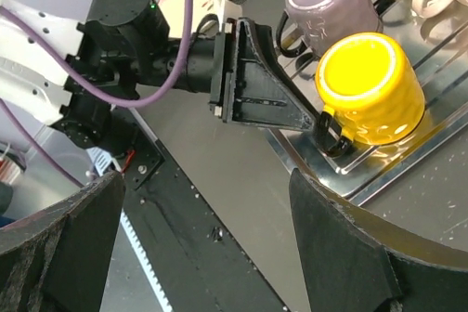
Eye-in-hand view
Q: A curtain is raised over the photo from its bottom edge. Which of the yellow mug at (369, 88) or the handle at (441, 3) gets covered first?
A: The yellow mug
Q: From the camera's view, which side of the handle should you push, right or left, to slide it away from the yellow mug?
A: Left
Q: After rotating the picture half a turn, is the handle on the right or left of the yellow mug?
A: Left
